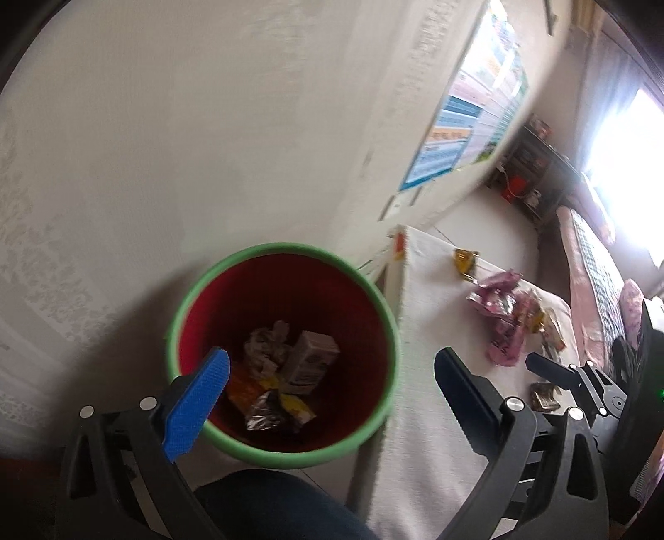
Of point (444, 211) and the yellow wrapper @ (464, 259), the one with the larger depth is point (444, 211).
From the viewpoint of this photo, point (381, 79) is 26 centimeters away.
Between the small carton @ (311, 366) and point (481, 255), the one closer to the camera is the small carton @ (311, 366).
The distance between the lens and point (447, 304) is 36 centimeters.
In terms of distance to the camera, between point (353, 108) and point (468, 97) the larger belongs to point (468, 97).
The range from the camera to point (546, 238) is 153 centimeters.
